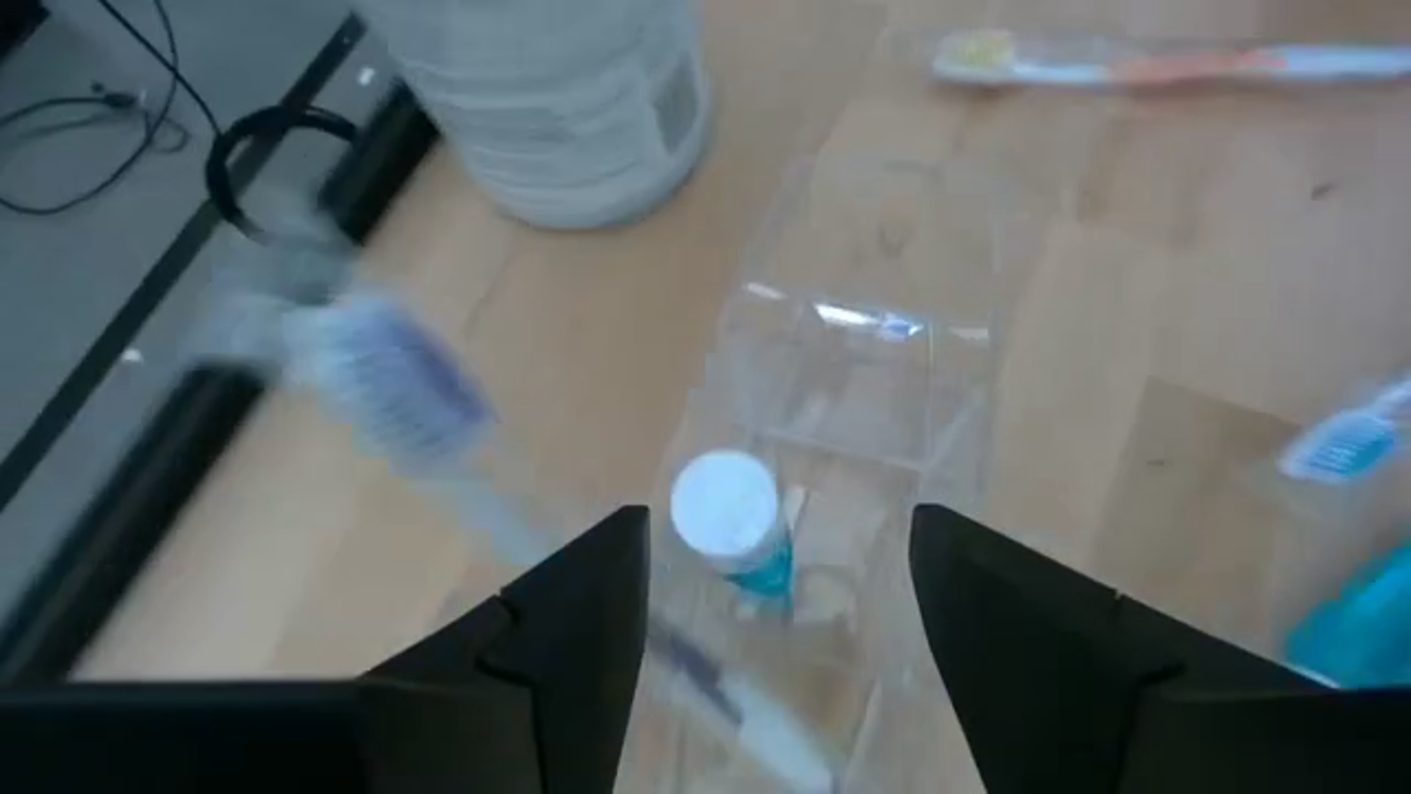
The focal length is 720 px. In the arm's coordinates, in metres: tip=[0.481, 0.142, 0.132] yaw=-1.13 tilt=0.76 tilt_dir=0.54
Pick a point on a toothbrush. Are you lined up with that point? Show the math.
Toothbrush: pixel (1345, 444)
Going straight down, the gripper lands at: (784, 625)
Gap right in the picture ~ 0.171 m
Gap up in the picture ~ 0.048 m
Picture right, in the arm's axes = (cos(yaw), sin(yaw)) = (cos(-1.13), sin(-1.13)) = (0.427, -0.904)
Picture up, in the arm's axes = (-sin(yaw), cos(yaw)) = (0.904, 0.427)
Move = gap right * picture right + gap up * picture up = 0.171 * (0.427, -0.904) + 0.048 * (0.904, 0.427) = (0.116, -0.134) m
Target = tip + move = (0.481, 0.142) + (0.116, -0.134) = (0.597, 0.008) m
Length of the move = sqrt(0.116**2 + (-0.134)**2) = 0.177 m
Lined up (within 0.02 m)? 0.177 >= 0.02, so no
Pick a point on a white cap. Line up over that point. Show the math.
White cap: pixel (722, 488)
Going straight down, the gripper lands at: (784, 625)
Gap right in the picture ~ -0.011 m
Gap up in the picture ~ 0.017 m
Picture right, in the arm's axes = (cos(yaw), sin(yaw)) = (cos(-1.13), sin(-1.13)) = (0.427, -0.904)
Picture up, in the arm's axes = (-sin(yaw), cos(yaw)) = (0.904, 0.427)
Move = gap right * picture right + gap up * picture up = -0.011 * (0.427, -0.904) + 0.017 * (0.904, 0.427) = (0.011, 0.017) m
Target = tip + move = (0.481, 0.142) + (0.011, 0.017) = (0.492, 0.159) m
Length of the move = sqrt(0.011**2 + 0.017**2) = 0.02025 m
Lined up before moving (within 0.02 m)? 0.02025 >= 0.02, so no
